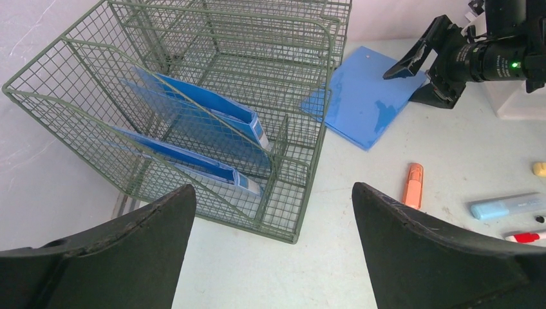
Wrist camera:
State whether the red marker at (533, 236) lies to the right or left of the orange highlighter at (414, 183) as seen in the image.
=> right
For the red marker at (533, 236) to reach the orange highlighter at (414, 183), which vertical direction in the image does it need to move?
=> up
